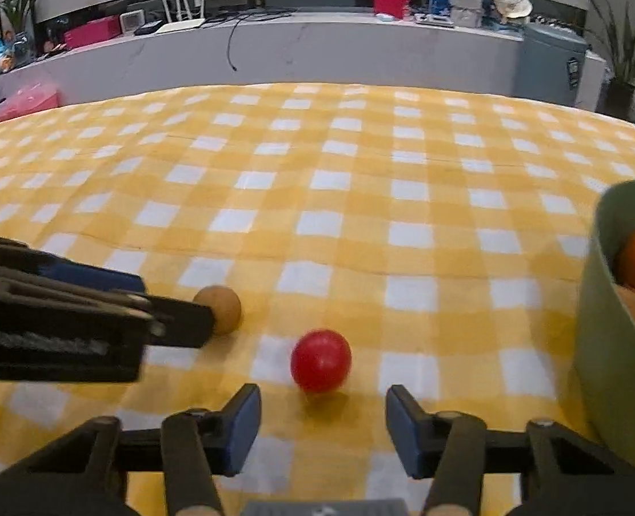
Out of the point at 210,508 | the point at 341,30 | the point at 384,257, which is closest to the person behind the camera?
the point at 210,508

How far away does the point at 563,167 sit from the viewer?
1.209ft

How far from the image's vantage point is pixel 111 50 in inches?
61.77

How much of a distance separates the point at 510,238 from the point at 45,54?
2.359 m

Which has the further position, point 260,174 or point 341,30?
point 341,30

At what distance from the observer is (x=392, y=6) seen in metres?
1.526

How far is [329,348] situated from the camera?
0.630ft

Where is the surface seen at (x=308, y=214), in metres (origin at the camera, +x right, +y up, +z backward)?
(-0.007, 0.031, -0.307)

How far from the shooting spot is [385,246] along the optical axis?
27.9 centimetres

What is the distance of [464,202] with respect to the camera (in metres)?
0.317

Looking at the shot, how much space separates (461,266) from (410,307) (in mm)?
50

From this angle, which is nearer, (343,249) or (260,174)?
(343,249)

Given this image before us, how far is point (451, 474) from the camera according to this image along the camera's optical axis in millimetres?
70

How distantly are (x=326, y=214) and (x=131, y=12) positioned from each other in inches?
78.52

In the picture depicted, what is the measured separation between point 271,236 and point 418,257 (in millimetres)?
98

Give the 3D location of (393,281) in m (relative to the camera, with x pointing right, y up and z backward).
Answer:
(0.045, -0.014, -0.253)

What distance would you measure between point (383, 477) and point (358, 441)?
21 mm

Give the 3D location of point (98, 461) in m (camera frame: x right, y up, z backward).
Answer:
(-0.042, -0.038, -0.067)

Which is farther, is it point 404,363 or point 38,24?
point 38,24

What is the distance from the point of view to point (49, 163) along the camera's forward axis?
16.31 inches

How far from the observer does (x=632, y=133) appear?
0.468 m

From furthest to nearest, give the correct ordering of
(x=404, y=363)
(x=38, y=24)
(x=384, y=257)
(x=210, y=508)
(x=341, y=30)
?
(x=38, y=24) → (x=341, y=30) → (x=384, y=257) → (x=404, y=363) → (x=210, y=508)

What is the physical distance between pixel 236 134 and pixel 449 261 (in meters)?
0.256
